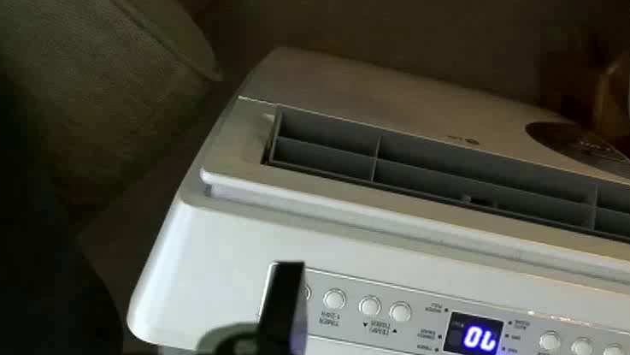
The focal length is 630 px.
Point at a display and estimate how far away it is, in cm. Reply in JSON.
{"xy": [475, 331], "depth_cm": 45.7}
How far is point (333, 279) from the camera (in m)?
0.444
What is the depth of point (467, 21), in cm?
121.5
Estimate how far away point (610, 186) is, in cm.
52.6
